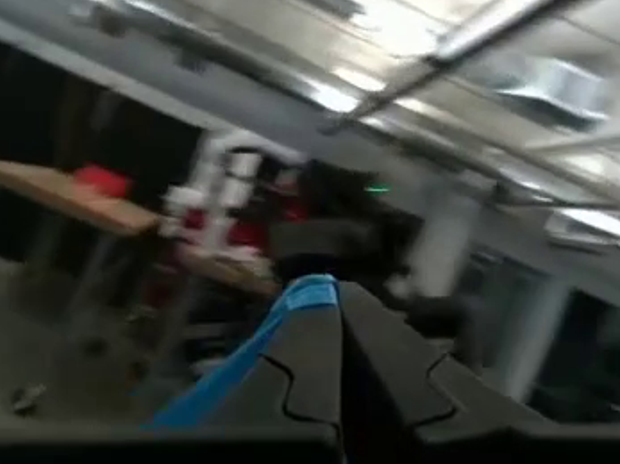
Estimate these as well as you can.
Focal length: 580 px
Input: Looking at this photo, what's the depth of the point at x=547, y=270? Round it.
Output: approximately 5.3 m
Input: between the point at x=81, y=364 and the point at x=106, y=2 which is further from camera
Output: the point at x=106, y=2
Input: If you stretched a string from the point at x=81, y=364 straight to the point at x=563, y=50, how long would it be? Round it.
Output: approximately 3.6 m
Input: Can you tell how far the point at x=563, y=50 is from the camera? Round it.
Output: approximately 3.9 m
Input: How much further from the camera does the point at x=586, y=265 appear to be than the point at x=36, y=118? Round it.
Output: approximately 1.0 m
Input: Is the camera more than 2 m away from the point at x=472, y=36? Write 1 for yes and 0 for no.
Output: 1
